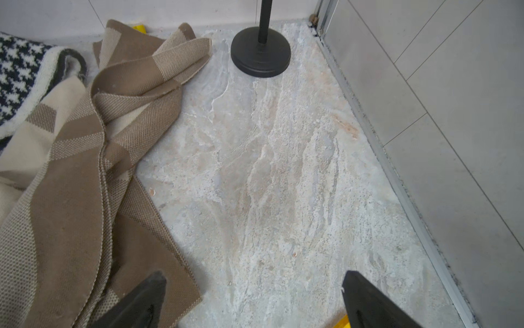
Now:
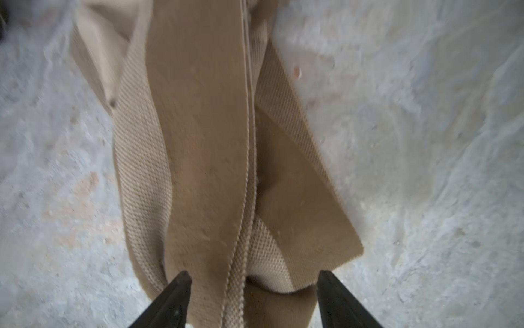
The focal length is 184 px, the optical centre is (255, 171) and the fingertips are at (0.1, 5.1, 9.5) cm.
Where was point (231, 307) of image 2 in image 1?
out of view
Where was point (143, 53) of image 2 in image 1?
[30, 197]
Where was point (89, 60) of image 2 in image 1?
out of view
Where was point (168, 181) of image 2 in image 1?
[33, 281]
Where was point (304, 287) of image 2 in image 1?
out of view
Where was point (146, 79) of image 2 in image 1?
[29, 211]
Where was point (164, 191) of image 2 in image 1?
[28, 290]
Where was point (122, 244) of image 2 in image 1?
out of view
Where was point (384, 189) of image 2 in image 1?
[213, 248]
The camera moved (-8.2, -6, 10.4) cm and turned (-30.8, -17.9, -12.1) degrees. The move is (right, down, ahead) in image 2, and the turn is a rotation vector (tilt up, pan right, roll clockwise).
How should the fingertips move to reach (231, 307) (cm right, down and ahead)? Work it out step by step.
In image 1: out of view, so can't triangulate
Estimated depth ~ 11.0 cm
Right of the camera ~ -1.4 cm
Down from the camera ~ 7.6 cm
From the fingertips = (right, down, depth) - fingertips = (-1.4, 7.6, 11.0) - (0.1, 5.1, 9.5) = (-1.5, 2.5, 1.5) cm
Is that point where the fingertips would close? no
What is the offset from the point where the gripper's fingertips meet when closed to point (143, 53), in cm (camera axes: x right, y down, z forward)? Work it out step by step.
In image 1: (30, 197)
Lens distortion: small, but non-square pixels can throw off triangulation
Estimated depth ~ 12.9 cm
Right of the camera ~ -7.9 cm
Down from the camera ~ -7.8 cm
From the fingertips = (right, down, depth) - fingertips = (-7.9, -7.8, 12.9) - (0.1, 5.1, 9.5) = (-8.0, -12.9, 3.4) cm
Is that point where the fingertips would close? no
